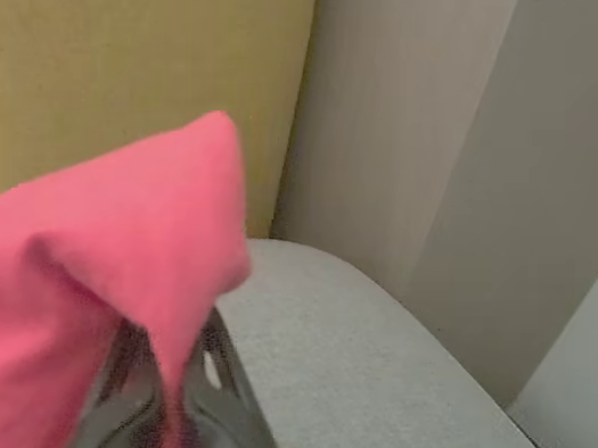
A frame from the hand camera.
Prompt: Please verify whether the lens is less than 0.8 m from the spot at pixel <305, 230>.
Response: yes

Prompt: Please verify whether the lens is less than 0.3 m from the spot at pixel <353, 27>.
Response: no

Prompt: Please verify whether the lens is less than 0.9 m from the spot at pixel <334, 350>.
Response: yes

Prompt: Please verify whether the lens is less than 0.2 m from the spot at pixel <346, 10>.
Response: no

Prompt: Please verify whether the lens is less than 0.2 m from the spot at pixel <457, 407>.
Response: no

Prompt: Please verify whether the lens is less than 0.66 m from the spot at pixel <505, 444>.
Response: yes

